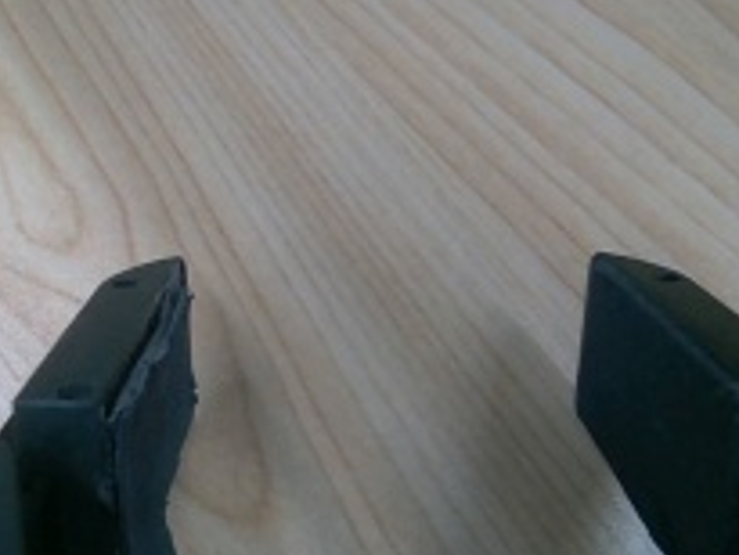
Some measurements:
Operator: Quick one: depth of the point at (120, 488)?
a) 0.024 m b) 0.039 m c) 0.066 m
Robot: c)
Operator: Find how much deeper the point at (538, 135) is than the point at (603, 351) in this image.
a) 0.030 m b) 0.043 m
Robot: b)
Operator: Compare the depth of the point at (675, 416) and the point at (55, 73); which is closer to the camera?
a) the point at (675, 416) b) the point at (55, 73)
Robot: a)
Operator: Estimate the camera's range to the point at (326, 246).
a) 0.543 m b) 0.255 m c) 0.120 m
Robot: c)
